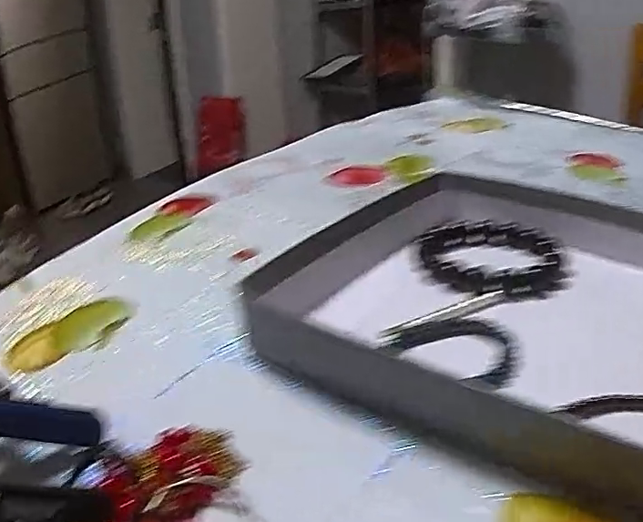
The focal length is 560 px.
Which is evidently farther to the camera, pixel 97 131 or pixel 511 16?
pixel 97 131

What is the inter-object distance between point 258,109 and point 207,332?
2.417 m

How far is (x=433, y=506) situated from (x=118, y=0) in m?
3.508

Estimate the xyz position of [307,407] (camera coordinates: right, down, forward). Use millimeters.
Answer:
(-7, 61, 230)

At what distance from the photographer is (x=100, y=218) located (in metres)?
2.834

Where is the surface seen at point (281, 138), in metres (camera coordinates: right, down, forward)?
(-0.208, -0.604, 2.731)

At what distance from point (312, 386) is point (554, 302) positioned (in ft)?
0.437

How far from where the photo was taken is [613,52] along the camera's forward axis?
47.81 inches

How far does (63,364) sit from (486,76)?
1.488 meters

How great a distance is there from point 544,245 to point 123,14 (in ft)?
11.124

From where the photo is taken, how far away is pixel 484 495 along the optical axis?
175mm

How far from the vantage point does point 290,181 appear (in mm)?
495

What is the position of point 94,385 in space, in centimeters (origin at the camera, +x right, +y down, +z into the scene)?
(-11.8, 5.7, 26.6)

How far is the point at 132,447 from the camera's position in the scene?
0.222 meters

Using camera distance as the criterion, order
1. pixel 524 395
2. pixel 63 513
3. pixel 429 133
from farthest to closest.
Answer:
1. pixel 429 133
2. pixel 524 395
3. pixel 63 513

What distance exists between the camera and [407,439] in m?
0.205

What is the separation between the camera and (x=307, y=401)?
23.3cm

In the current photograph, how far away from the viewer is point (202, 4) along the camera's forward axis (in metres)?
2.329

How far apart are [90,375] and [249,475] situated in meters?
0.123

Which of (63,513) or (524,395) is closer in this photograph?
(63,513)

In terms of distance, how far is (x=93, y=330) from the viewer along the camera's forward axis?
316 millimetres

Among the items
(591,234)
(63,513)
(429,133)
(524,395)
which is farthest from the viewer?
(429,133)

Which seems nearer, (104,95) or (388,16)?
(388,16)
